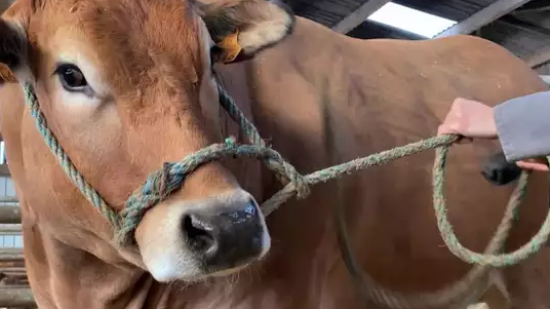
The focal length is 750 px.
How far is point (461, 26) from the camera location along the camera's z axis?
21.2 feet

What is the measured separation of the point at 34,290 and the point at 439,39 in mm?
1714

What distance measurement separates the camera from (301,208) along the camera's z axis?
1.82 m

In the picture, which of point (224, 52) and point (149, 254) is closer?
point (149, 254)

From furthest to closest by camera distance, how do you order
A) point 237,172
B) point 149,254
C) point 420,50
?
point 420,50 > point 237,172 > point 149,254

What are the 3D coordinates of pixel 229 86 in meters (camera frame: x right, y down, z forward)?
(-0.11, -0.17, 1.85)

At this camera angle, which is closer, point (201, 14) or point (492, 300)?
point (201, 14)

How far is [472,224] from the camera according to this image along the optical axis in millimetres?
2294

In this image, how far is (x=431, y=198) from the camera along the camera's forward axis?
221 cm

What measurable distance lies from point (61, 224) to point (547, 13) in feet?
17.9

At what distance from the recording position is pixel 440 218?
161cm

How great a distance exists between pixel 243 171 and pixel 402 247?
63 centimetres

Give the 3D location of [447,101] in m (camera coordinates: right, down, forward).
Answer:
(0.56, -0.17, 2.44)

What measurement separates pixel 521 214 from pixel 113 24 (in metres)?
1.50

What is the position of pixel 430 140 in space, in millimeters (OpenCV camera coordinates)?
(322, -30, 1560)

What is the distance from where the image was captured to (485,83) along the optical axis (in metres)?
2.59

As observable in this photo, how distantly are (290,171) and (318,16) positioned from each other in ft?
19.0

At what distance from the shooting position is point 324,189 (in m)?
1.90

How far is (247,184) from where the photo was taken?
1.74 meters

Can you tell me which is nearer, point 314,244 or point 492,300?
point 314,244

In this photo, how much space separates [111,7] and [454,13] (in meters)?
5.33

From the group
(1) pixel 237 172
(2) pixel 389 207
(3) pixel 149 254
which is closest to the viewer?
(3) pixel 149 254

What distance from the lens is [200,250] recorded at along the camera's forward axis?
1307 millimetres
